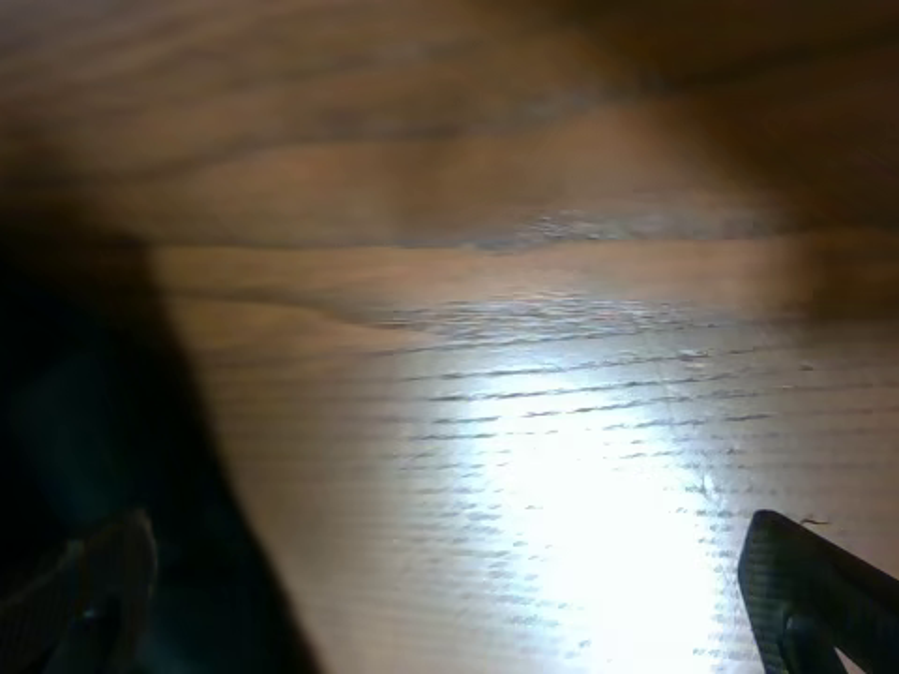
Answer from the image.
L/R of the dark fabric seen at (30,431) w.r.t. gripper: left
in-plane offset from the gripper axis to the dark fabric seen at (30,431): 4.7 inches left and 1.0 inches down
